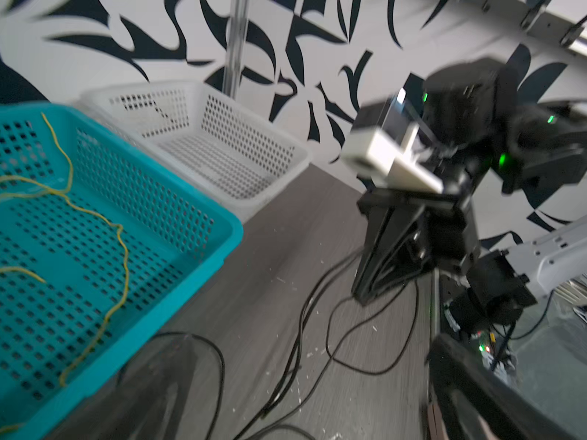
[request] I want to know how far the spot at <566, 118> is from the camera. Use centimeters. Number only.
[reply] 22
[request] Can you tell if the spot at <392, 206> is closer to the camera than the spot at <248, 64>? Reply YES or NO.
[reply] YES
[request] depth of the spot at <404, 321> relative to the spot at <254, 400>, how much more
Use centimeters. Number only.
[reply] 14
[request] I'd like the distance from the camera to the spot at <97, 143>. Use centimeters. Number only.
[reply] 37
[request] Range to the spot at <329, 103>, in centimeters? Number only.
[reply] 68
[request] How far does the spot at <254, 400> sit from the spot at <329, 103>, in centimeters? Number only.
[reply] 65
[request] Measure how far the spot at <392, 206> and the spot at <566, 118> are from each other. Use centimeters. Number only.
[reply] 19
